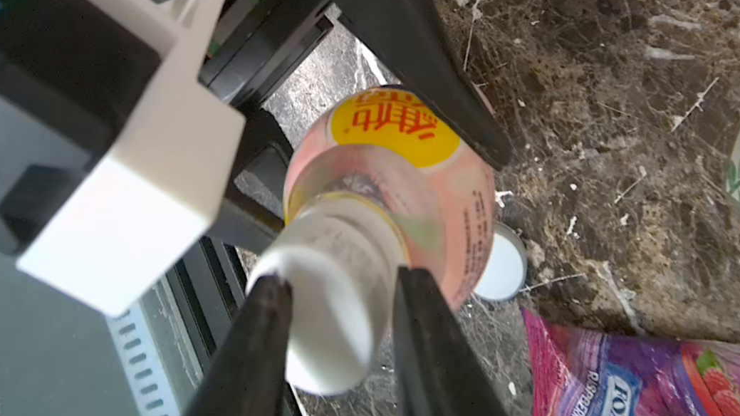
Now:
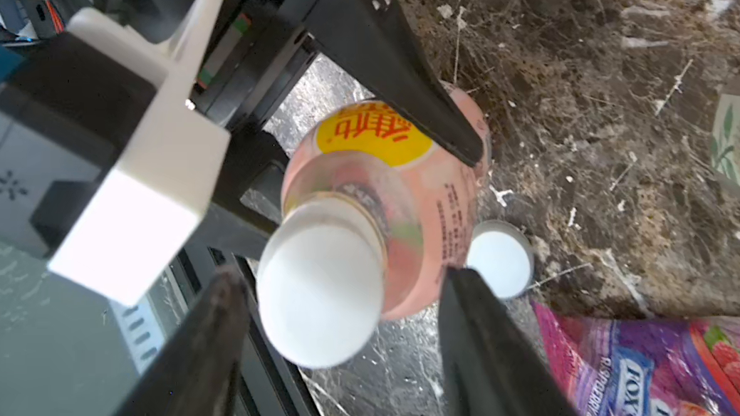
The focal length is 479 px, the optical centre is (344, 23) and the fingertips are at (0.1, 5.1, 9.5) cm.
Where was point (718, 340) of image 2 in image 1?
[710, 367]
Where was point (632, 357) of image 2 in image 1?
[620, 374]
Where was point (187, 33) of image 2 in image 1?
out of view
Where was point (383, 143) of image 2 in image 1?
[408, 140]
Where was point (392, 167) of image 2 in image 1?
[417, 168]
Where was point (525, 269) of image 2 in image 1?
[519, 273]
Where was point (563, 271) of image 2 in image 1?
[556, 278]
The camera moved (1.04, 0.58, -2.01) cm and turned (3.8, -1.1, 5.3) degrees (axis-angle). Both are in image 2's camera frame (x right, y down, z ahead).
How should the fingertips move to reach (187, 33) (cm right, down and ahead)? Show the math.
Same point in image 1: out of view, so can't triangulate
Depth by eye ≈ 14.1 cm
Right of the camera = (x - centre x) · depth / focal length = (187 - 344) · 14.1 / 479 = -4.6 cm
Down from the camera = (y - centre y) · depth / focal length = (33 - 23) · 14.1 / 479 = 0.3 cm
From the fingertips = (right, down, depth) - fingertips = (-4.6, 0.3, 14.1) - (0.1, 5.1, 9.5) = (-4.7, -4.8, 4.6) cm
Is that point where the fingertips would close? no
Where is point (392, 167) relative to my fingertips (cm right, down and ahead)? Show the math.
Same point in image 1: (417, 168)
Lens distortion: small
With the camera's turn undone = (417, 168) rotated by (-3.8, 1.1, -5.3) degrees = (443, 196)
Shift in x = 443 - 392 = 51 px
Pixels from centre = 443 - 344 = 99 px
Depth = (focal length · move right - pixels from centre · move ahead) / shift = (479 · 1.04 - 99 · (-2.01)) / 51 = (498.16 - (-198.99)) / 51 = 697.15 / 51 = 13.7 cm
Right of the camera ≈ 1.4 cm
Down from the camera ≈ 3.8 cm
From the fingertips = (right, down, depth) - fingertips = (1.4, 3.8, 13.7) - (0.1, 5.1, 9.5) = (1.3, -1.3, 4.2) cm
Is that point where the fingertips would close? no
